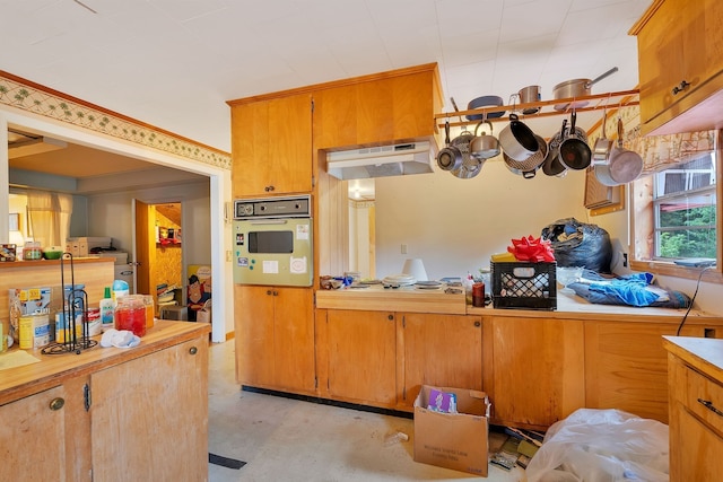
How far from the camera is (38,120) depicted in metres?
2.38

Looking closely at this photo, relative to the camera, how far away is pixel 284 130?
2500 millimetres

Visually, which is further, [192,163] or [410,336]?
[192,163]

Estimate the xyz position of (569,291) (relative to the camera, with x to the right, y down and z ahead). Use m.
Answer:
(1.63, 0.40, 2.42)

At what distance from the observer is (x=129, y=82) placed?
2.34 meters

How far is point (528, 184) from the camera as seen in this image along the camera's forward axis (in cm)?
369

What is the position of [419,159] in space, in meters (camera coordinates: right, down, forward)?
(0.44, -0.62, 2.34)

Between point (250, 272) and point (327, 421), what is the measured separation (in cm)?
127

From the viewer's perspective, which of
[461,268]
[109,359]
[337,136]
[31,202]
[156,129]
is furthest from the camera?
[31,202]

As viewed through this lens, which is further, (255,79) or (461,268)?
(461,268)

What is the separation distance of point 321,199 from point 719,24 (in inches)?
84.8

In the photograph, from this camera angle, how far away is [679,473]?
1.14 meters

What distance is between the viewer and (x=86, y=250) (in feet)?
16.3

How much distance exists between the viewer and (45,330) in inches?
48.7

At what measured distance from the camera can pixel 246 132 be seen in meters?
2.62

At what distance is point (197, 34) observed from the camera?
1.81m

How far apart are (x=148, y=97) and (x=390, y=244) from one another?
2944 mm

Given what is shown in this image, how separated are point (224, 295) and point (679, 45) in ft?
14.5

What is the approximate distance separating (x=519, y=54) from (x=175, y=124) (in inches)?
124

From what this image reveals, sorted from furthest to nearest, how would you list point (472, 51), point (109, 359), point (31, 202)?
point (31, 202) → point (472, 51) → point (109, 359)

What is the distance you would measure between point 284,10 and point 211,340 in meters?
3.82

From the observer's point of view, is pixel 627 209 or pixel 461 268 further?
pixel 461 268

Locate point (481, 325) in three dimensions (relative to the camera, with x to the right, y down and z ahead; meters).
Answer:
(0.79, 0.55, 2.03)
